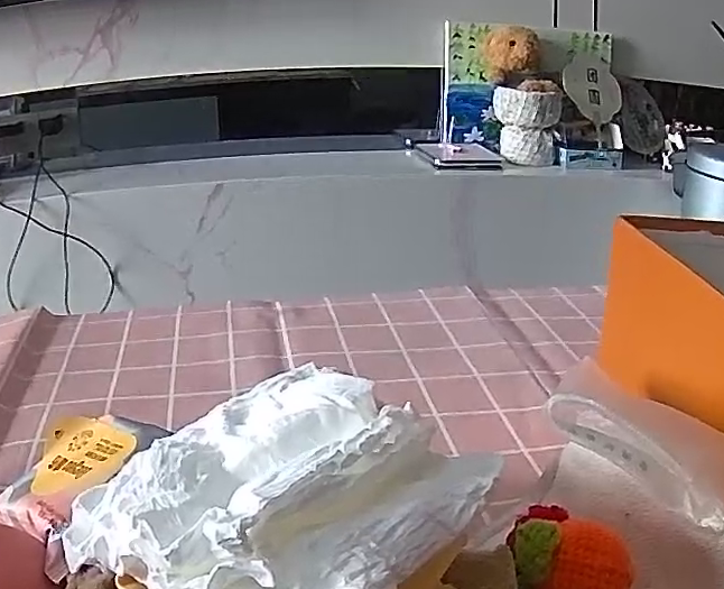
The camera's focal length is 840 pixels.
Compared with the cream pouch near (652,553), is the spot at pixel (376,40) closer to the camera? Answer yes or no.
No.
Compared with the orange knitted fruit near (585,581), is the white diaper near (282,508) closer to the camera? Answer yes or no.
Yes.
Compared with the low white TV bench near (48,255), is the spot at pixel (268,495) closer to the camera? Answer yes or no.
Yes.
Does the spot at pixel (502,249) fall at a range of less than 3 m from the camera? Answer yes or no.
Yes.
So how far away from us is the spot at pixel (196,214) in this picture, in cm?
Approximately 158.0 cm.
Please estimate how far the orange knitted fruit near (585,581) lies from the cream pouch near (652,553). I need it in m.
Just about 0.044 m.
